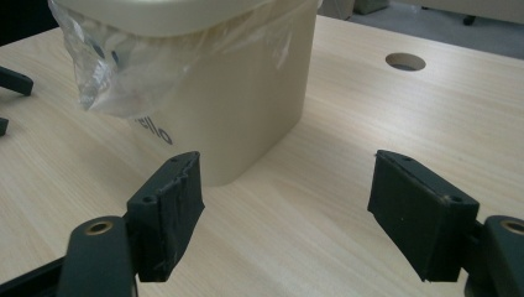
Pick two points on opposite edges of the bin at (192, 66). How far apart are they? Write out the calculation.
Physical size ≈ 17.7 cm
Edge pixels: (80, 92), (304, 92)
Size in the image = 304 - 80 = 224 px
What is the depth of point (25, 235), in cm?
20.1
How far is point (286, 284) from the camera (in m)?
0.171
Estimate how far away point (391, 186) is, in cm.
8.7
